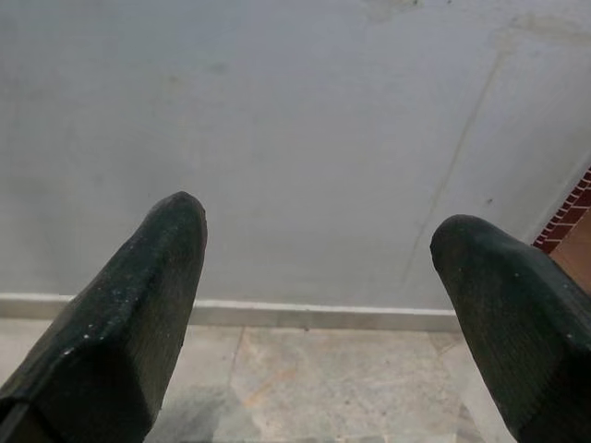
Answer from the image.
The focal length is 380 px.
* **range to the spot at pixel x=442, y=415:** 91 cm
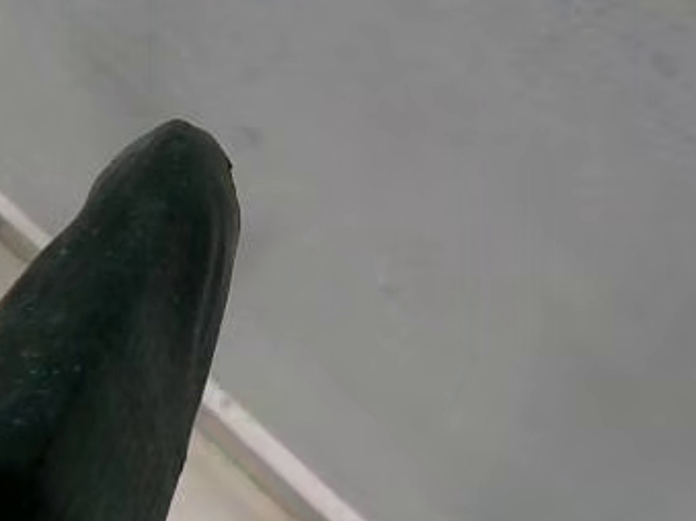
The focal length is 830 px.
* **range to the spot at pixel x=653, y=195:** 23 cm
